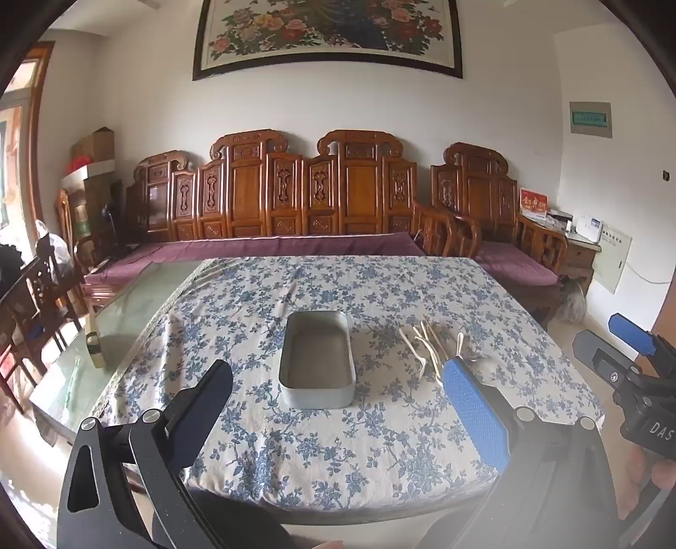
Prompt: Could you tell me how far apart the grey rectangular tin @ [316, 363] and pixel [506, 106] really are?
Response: 207.0 centimeters

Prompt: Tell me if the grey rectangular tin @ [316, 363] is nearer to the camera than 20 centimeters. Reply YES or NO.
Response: NO

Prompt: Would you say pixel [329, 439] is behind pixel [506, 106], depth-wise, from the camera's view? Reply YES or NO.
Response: NO

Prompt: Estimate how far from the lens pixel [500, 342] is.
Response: 52.0 centimeters

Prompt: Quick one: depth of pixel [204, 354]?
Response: 48.5 centimeters

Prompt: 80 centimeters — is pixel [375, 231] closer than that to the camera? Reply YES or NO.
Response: NO

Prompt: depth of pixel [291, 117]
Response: 134.2 centimeters

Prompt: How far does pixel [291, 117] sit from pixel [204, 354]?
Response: 147.1 centimeters

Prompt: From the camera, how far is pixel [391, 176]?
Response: 145.4 centimeters

